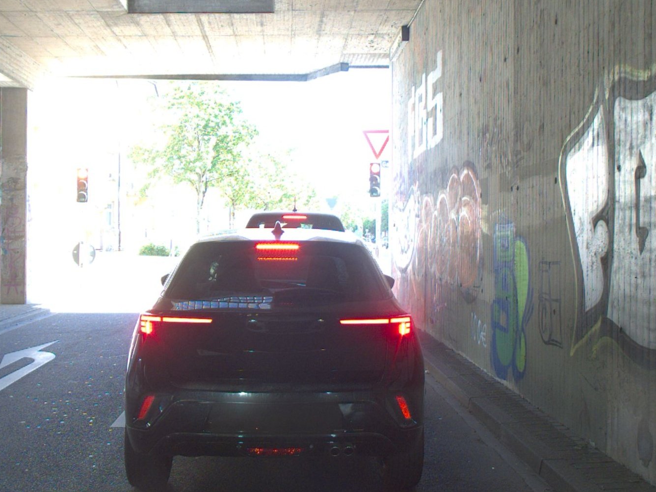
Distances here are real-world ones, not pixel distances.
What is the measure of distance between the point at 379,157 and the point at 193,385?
51.7ft

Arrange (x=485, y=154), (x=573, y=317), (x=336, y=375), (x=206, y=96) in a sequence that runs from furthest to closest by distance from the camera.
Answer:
1. (x=206, y=96)
2. (x=485, y=154)
3. (x=573, y=317)
4. (x=336, y=375)

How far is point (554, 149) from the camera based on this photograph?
6472 millimetres

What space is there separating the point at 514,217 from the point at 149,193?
60781 mm

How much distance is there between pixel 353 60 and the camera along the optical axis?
16155 millimetres

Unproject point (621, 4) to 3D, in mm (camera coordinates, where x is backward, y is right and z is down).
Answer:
(-5214, 1928, -1516)

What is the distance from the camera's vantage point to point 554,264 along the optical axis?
6.51 metres

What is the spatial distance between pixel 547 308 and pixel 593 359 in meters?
1.04

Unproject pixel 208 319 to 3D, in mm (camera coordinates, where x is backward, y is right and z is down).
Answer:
(-4314, -653, 380)

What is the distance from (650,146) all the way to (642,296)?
88 cm

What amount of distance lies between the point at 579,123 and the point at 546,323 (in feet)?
5.53

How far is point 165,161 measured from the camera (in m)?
57.1

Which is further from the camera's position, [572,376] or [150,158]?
[150,158]

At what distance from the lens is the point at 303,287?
172 inches

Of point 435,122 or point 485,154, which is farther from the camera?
point 435,122

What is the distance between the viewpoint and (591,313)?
5.71 meters

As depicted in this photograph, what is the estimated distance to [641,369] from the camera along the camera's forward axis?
4.96 metres

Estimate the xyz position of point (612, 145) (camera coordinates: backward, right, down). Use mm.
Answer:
(-5361, 1914, -647)

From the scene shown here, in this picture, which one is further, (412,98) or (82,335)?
(412,98)

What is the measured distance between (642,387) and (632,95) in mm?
1748

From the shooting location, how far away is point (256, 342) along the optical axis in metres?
4.27

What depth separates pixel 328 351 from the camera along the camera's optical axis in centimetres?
433

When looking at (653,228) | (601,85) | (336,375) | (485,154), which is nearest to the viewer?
(336,375)
